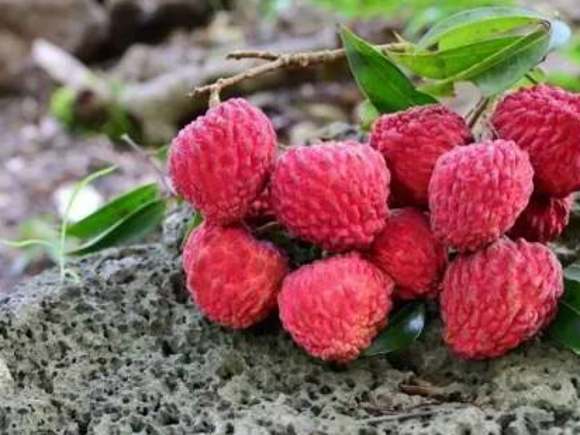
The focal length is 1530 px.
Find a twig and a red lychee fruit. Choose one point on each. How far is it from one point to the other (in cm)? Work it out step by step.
Twig: at (273, 65), depth ≈ 50.7 cm
Red lychee fruit: at (224, 159), depth ≈ 48.4 cm
Offset across the image ≈ 3.5 cm
Depth offset = 50.7 − 48.4 = 2.3 cm
Straight-line distance = √(offset across the image² + depth offset²) = √(3.5² + 2.3²) = 4.2 cm
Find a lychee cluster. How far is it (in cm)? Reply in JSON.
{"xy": [389, 220], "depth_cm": 49.3}
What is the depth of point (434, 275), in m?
0.491
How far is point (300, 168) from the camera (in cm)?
48.2
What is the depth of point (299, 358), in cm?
50.1
